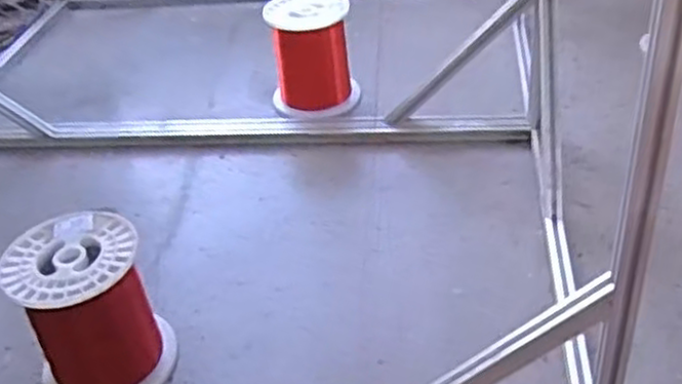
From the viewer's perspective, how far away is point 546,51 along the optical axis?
141.6 centimetres

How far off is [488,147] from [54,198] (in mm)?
939

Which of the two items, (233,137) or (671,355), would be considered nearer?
(671,355)

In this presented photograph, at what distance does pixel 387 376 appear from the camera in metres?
1.175

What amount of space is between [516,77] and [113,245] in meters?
0.988

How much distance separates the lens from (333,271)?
4.558ft

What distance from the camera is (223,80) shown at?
6.451 ft

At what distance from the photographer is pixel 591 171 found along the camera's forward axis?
1.506 m

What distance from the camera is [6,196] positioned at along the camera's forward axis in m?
1.660

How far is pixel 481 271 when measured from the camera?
4.362 ft

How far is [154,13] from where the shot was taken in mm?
2314

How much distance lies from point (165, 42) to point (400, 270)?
3.717 feet

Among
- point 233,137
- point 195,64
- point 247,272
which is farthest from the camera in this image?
point 195,64

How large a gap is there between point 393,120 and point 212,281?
539 mm

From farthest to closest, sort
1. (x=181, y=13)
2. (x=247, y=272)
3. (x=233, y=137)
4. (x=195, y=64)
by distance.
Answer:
1. (x=181, y=13)
2. (x=195, y=64)
3. (x=233, y=137)
4. (x=247, y=272)

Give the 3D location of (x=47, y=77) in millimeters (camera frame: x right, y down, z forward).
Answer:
(-773, -301, 2012)

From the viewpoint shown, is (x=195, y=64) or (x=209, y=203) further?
(x=195, y=64)

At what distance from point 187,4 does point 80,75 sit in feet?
1.593

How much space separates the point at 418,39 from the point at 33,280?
143.5cm

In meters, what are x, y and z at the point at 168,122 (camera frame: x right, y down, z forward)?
(-0.401, -0.161, 1.775)

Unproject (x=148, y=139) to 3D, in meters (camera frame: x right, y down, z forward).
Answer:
(-0.444, -0.122, 1.759)

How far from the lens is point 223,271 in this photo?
137.6cm

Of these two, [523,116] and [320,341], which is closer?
[320,341]
